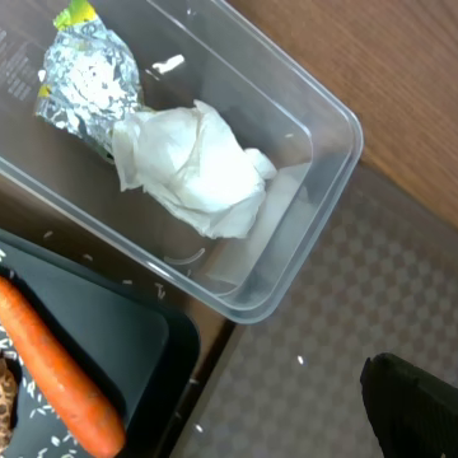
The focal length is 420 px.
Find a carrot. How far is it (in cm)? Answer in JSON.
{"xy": [85, 411], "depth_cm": 25.2}
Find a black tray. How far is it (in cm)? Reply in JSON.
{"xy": [131, 339], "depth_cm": 28.8}
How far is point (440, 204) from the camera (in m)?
0.366
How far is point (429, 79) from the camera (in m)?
0.368
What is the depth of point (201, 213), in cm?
27.3
